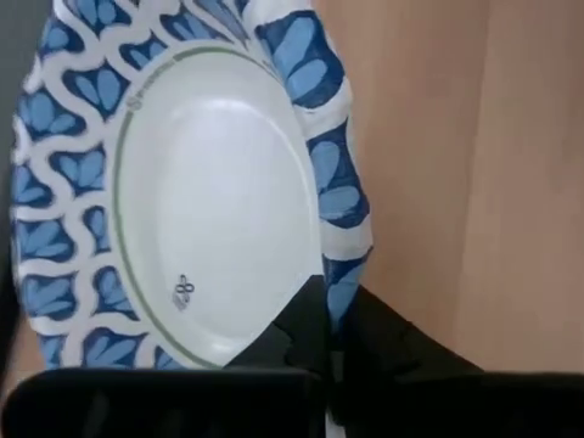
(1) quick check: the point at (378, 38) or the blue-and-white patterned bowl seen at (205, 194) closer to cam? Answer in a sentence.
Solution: Comparing the point at (378, 38) with the blue-and-white patterned bowl seen at (205, 194), the nearer to the camera is the blue-and-white patterned bowl seen at (205, 194).
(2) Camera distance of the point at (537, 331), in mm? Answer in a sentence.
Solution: The depth of the point at (537, 331) is 144 millimetres.
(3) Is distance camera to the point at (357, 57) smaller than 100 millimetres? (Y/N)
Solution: N
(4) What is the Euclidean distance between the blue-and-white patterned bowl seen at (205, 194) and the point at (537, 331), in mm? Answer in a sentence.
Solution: A straight line from the blue-and-white patterned bowl seen at (205, 194) to the point at (537, 331) would be 135 millimetres long.
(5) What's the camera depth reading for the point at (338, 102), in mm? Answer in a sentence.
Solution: The z-distance from the camera to the point at (338, 102) is 81 millimetres.
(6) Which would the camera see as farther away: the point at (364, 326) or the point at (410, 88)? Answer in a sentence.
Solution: Looking at the point at (364, 326) and the point at (410, 88), the one further back is the point at (410, 88).
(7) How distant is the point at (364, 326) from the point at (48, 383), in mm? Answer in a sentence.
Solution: The straight-line distance between the point at (48, 383) and the point at (364, 326) is 52 millimetres.
